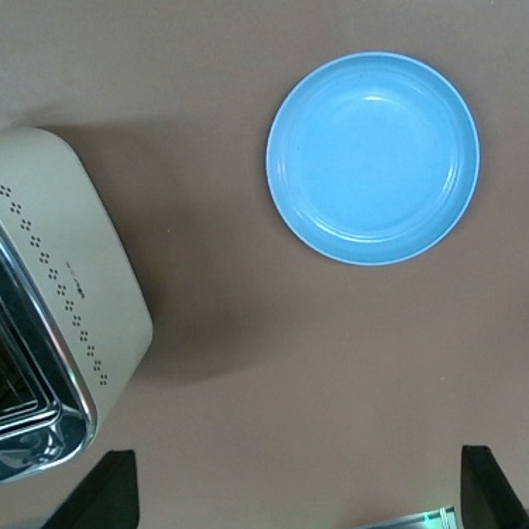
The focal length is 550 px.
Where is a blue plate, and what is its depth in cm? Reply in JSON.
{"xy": [371, 146], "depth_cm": 51.8}
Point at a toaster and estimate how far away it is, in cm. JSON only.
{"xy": [4, 260], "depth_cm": 35.8}
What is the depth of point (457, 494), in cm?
66.3
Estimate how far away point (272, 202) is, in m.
0.538
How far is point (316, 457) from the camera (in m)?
0.636
